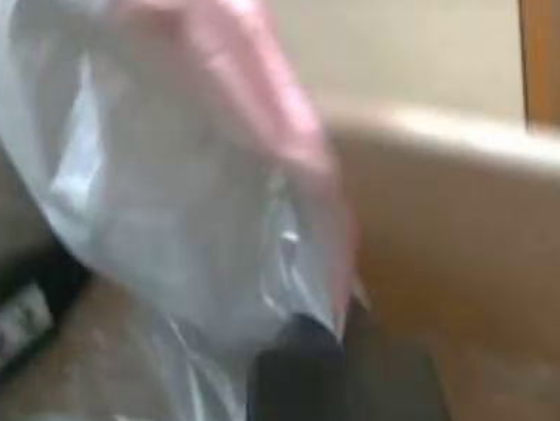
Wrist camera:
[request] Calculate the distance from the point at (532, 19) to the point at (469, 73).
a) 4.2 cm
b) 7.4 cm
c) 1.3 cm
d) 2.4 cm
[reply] a) 4.2 cm
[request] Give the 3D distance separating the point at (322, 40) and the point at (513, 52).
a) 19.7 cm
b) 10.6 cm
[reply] b) 10.6 cm
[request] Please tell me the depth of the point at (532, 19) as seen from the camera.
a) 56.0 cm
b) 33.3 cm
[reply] b) 33.3 cm
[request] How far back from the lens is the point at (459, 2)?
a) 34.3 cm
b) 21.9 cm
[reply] a) 34.3 cm
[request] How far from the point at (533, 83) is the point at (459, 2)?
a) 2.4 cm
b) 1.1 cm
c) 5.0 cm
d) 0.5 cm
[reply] c) 5.0 cm
